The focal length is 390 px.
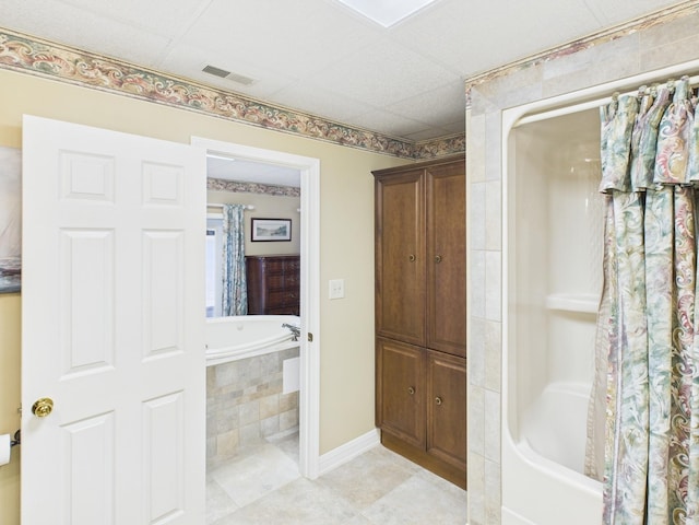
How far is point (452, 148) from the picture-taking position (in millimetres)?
2926

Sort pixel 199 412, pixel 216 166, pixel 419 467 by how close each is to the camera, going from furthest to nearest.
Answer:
pixel 216 166 > pixel 419 467 > pixel 199 412

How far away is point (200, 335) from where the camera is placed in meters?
1.91

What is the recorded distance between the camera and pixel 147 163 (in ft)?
5.65

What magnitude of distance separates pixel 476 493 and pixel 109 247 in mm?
2046

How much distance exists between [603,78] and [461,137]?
4.56 feet

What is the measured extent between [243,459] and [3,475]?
1434 millimetres

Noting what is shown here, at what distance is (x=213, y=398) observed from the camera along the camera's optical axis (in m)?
2.70

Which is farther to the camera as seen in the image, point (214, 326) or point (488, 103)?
point (214, 326)

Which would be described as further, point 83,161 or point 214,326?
point 214,326

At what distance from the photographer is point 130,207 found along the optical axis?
1.67m

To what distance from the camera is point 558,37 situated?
154cm

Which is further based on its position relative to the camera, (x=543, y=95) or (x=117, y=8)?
(x=543, y=95)

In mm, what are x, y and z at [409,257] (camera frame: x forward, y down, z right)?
(2658, -33, 403)

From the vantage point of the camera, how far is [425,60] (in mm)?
1734

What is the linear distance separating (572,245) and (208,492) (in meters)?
2.56

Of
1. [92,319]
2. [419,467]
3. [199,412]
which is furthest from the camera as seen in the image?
[419,467]

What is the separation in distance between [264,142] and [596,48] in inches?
64.4

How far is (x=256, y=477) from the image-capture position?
8.27 ft

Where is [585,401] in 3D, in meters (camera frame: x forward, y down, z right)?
(2.05, 0.73, 1.23)

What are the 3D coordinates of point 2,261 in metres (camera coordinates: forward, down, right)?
(1.51, 0.00, -1.33)

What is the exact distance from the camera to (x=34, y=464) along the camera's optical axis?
1481mm

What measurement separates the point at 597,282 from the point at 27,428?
2658 mm
